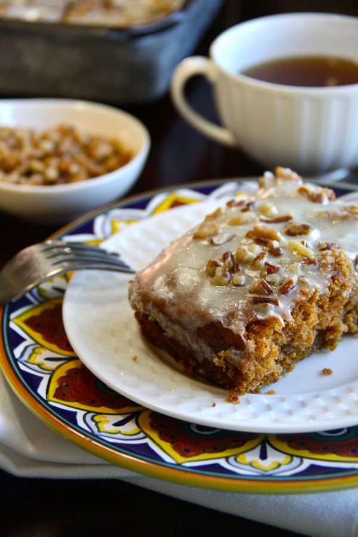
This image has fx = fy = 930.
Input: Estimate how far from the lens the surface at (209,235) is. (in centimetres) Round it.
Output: 39 centimetres
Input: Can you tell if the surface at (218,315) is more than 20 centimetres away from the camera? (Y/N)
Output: Y
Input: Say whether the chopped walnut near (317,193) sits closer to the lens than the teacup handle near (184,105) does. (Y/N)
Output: Y
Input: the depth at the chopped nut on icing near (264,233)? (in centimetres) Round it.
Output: 37 centimetres
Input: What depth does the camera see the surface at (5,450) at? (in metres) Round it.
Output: 0.35 metres
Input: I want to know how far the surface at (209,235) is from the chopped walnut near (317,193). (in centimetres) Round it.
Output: 5 centimetres
